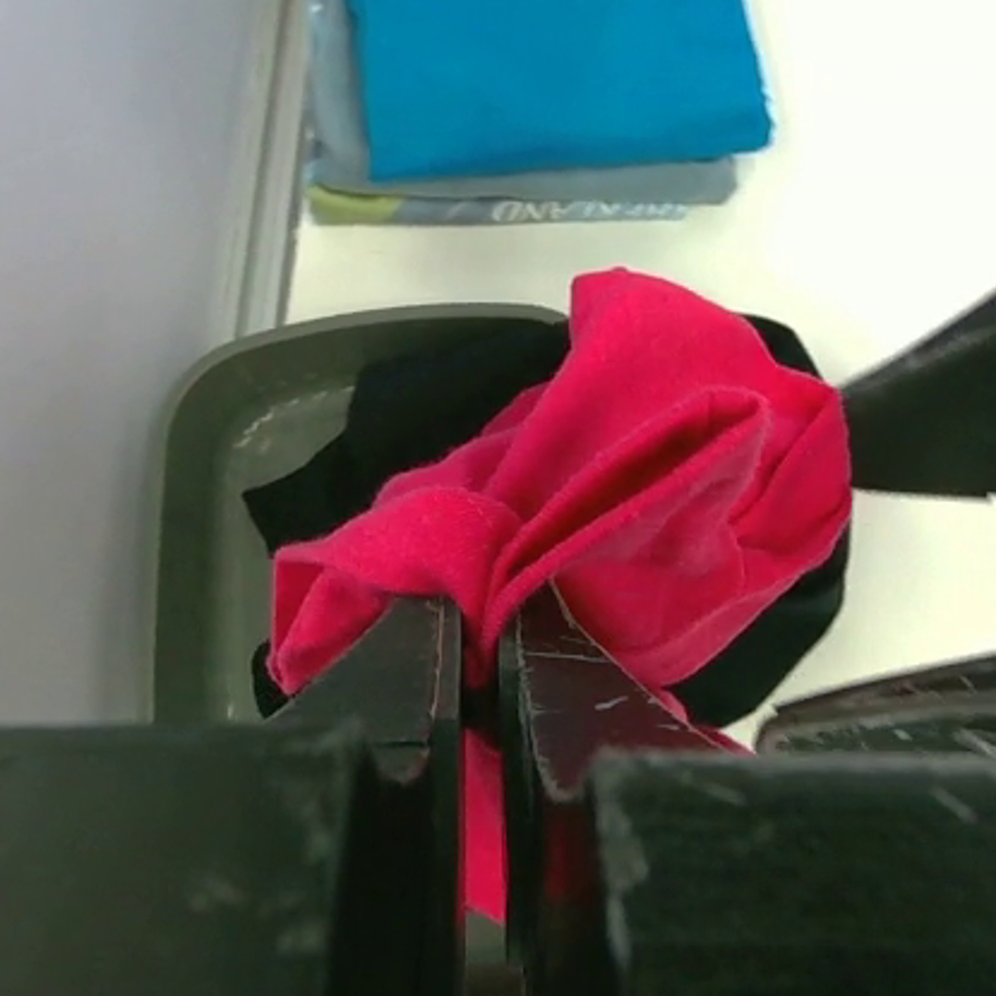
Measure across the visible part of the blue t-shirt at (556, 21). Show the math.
True span ≈ 22.1 cm
Edges: (358, 35), (743, 8)
Span in the image = sqrt((743 - 358)^2 + (35 - 8)^2) = 386 px
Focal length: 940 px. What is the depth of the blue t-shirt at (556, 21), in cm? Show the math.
Distance from the camera = focal length * true span / span in the image = 940 * 22.1 / 386 = 53.8 cm
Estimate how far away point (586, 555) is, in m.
0.124
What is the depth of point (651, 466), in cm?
12.9
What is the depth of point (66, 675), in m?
0.470
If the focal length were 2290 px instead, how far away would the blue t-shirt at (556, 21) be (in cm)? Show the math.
Distance from the camera = focal length * true span / span in the image = 2290 * 22.1 / 386 = 131.1 cm
